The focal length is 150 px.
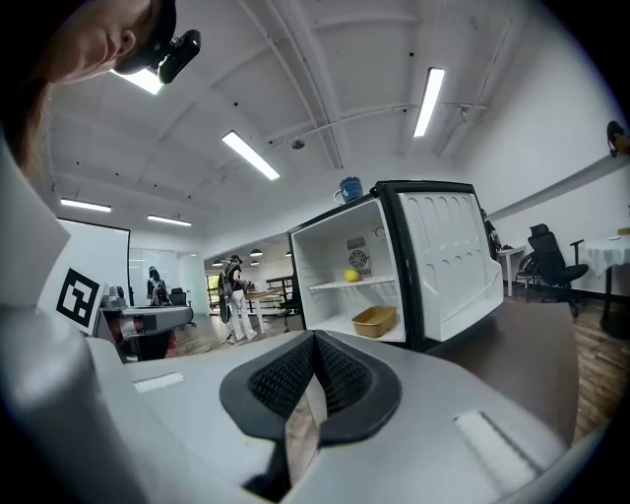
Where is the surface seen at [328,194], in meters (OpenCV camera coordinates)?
(0.317, -1.436, 3.458)

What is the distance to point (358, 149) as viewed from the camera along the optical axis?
2.915 metres

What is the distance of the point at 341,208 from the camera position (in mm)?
483

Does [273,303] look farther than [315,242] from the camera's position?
Yes

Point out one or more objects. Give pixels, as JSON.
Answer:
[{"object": "container", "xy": [374, 320]}]

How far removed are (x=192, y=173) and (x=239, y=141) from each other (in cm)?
216.6

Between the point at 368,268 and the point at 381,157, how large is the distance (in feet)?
12.519

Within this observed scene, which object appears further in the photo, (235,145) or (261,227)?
(261,227)

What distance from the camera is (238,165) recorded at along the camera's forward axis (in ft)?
9.241

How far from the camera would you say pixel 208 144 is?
205.4cm

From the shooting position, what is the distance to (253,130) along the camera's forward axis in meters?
2.106

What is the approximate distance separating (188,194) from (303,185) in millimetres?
3220

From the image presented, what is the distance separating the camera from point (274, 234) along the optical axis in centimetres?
376.8

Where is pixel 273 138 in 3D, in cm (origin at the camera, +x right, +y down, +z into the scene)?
(-81.2, -222.7, 239.5)

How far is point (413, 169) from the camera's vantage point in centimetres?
293.1

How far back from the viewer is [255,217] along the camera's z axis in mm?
3956

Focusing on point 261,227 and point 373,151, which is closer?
point 373,151

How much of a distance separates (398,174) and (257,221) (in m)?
3.830
